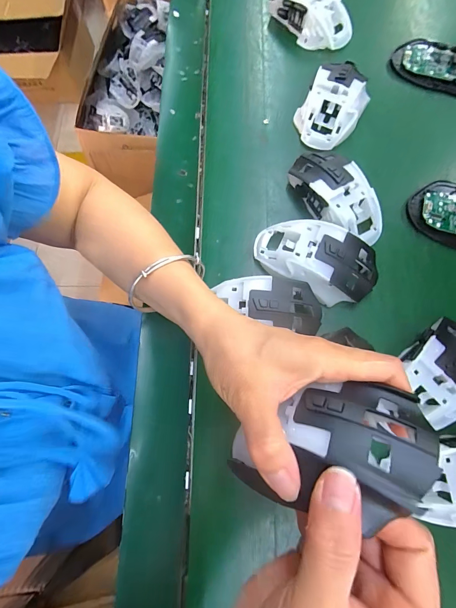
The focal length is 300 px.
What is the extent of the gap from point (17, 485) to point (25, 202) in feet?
0.629

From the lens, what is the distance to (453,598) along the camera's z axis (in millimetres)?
485

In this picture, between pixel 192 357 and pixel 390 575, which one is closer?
pixel 390 575

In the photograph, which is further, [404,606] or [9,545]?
[9,545]

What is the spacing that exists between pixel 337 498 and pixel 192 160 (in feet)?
1.099

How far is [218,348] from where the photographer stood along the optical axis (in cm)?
18.2

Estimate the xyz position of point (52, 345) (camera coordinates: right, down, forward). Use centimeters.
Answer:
(-12.2, 2.9, 20.8)

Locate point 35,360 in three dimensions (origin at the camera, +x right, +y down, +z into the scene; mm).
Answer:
(-128, 38, 200)

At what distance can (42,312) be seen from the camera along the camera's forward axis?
8.11 inches

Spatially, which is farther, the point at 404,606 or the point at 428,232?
the point at 428,232

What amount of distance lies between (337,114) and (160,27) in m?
0.702

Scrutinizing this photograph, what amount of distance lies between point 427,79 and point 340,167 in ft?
0.624

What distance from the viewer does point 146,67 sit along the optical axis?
0.756 m

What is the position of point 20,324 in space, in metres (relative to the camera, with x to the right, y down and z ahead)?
(-0.131, 0.013, 0.190)

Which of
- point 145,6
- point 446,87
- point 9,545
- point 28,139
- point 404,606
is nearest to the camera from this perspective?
point 404,606

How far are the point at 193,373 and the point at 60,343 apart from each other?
0.386ft

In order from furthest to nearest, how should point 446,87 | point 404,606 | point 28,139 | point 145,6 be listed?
1. point 145,6
2. point 446,87
3. point 28,139
4. point 404,606

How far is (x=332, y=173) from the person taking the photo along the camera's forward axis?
0.955 feet

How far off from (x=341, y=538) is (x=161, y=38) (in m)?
0.984

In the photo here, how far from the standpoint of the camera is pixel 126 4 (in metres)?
0.756

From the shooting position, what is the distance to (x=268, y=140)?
35.1 centimetres

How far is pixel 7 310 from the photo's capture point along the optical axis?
0.184 meters

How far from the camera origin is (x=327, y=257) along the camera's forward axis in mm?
268
